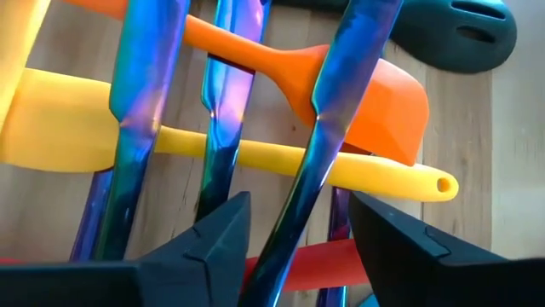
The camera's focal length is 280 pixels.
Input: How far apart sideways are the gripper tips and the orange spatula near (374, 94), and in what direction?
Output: Right by 1.2 inches
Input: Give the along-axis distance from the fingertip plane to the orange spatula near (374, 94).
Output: 0.8 inches
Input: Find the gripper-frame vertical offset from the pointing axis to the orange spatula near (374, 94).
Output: Up by 1.5 inches
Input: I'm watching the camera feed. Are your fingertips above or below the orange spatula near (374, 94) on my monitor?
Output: Below
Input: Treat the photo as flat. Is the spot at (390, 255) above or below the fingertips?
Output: Below
